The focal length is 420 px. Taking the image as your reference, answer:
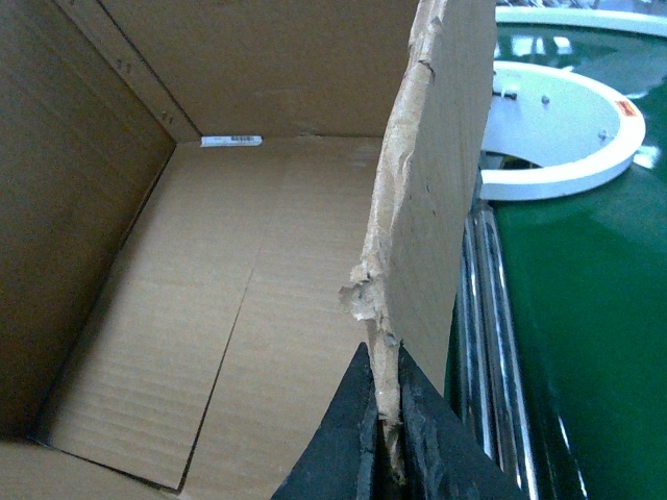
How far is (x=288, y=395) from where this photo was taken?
277mm

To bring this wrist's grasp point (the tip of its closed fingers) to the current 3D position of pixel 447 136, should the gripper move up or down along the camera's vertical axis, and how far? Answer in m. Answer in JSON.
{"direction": "up", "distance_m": 0.061}

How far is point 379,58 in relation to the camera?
288 mm

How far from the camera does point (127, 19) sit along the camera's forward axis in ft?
1.011

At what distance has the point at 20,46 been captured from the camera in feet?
0.958

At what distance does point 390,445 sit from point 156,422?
0.263 meters

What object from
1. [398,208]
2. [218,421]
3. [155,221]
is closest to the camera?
[398,208]

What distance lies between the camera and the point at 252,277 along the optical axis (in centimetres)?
32.9

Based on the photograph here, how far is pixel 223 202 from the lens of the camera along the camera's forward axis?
37.6 centimetres

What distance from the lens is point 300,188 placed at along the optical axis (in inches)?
14.28

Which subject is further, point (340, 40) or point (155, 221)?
point (155, 221)

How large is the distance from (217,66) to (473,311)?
376 mm

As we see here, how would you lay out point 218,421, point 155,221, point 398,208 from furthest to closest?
point 155,221, point 218,421, point 398,208

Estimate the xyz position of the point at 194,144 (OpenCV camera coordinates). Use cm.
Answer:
(-14.8, -11.4, 42.5)

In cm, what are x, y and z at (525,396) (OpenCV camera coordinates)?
(18.5, 14.1, 41.8)

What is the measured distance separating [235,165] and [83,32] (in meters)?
0.152

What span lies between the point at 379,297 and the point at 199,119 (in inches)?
14.68

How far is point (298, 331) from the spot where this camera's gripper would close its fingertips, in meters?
0.203

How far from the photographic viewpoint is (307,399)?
0.897 feet

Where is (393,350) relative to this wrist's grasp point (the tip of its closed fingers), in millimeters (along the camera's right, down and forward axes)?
(2, -4, -15)

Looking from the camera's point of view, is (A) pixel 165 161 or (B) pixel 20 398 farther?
(A) pixel 165 161

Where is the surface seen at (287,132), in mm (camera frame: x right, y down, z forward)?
(-50, -115, 389)

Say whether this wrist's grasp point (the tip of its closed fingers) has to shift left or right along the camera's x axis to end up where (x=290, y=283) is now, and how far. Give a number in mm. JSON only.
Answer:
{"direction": "left", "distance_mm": 47}

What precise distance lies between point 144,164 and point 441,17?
351mm

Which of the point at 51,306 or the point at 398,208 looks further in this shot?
the point at 51,306

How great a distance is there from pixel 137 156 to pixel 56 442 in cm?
24.3

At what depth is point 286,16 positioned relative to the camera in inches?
10.79
